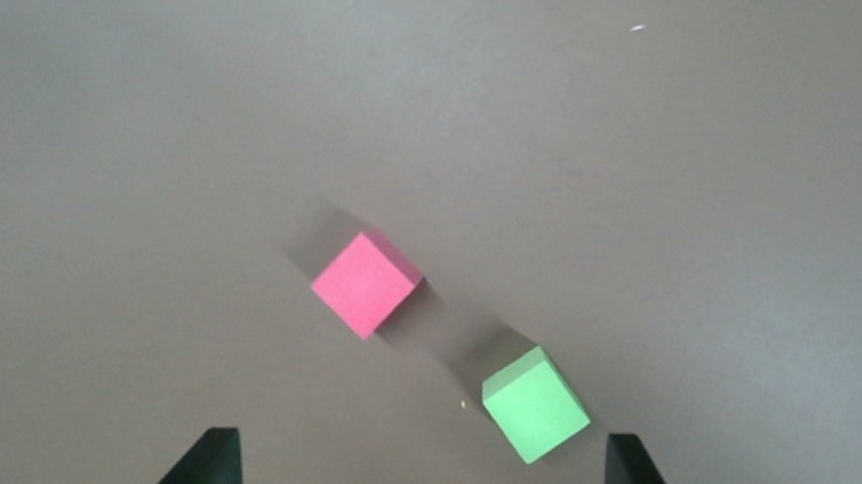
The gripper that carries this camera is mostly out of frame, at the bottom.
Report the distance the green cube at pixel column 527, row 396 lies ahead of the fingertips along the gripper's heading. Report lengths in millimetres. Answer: The green cube at pixel column 527, row 396 is 303 mm ahead.
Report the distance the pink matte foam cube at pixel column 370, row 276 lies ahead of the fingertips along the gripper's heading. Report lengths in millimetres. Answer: The pink matte foam cube at pixel column 370, row 276 is 312 mm ahead.
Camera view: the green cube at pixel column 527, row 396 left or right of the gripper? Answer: Pretty sure it's right.
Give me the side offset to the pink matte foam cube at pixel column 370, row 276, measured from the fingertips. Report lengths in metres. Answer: Looks like 0.061 m left.
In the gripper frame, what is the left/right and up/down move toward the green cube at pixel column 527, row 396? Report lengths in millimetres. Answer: The in-plane displacement from the gripper axis to the green cube at pixel column 527, row 396 amounts to 59 mm right and 91 mm down.
